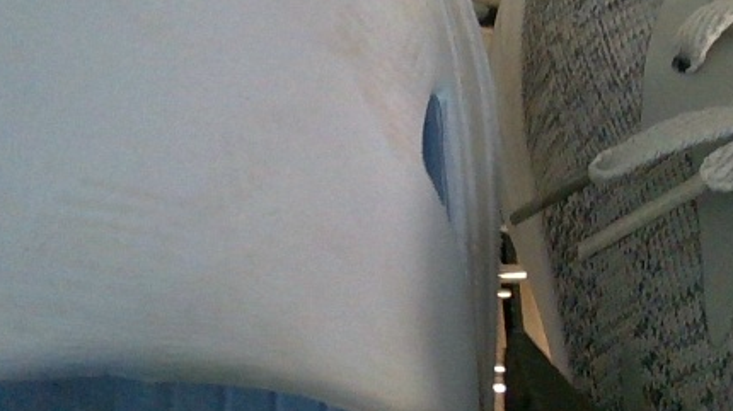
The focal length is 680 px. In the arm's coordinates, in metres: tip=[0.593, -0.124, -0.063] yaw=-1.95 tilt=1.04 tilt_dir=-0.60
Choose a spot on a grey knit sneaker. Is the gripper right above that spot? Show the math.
Grey knit sneaker: pixel (669, 207)
Spot straight below the gripper: (466, 349)
Error right in the image ~ 0.023 m
Error up in the image ~ 0.019 m
Image right, in the arm's axes = (cos(yaw), sin(yaw)) = (cos(-1.95), sin(-1.95)) = (-0.370, -0.929)
Image up, in the arm's axes = (-sin(yaw), cos(yaw)) = (0.929, -0.370)
Move = error right * image right + error up * image up = 0.023 * (-0.370, -0.929) + 0.019 * (0.929, -0.370) = (0.009, -0.028) m
Goal = tip + move = (0.593, -0.124) + (0.009, -0.028) = (0.602, -0.152) m
Length of the move = sqrt(0.009**2 + (-0.028)**2) = 0.029 m
Lined up (within 0.02 m)? 0.029 >= 0.02, so no
